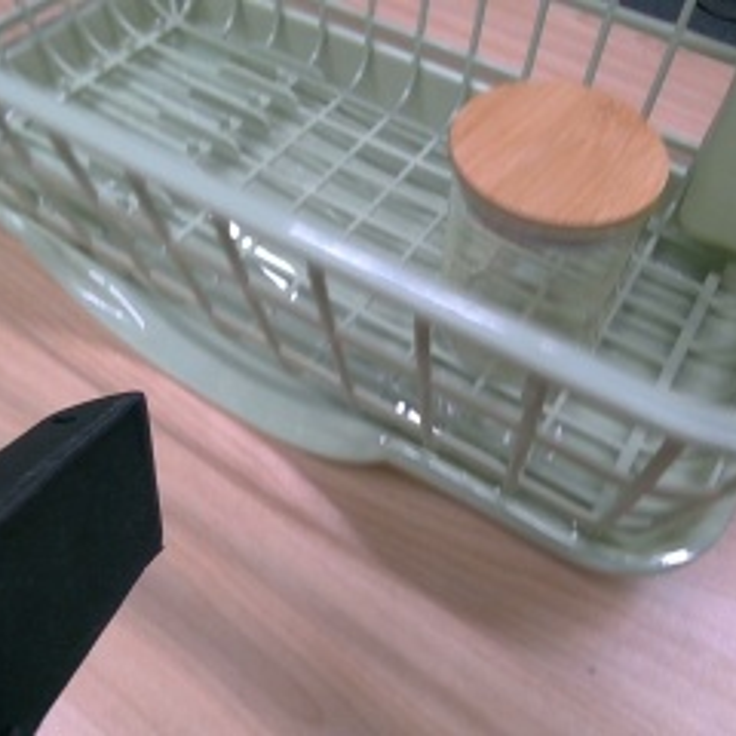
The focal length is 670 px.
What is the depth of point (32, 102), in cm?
15.9
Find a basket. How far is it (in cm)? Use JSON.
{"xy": [194, 142], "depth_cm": 34.2}
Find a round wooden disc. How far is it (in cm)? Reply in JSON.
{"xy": [559, 154], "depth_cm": 20.3}
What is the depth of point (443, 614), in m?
0.24
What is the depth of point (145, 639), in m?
0.24
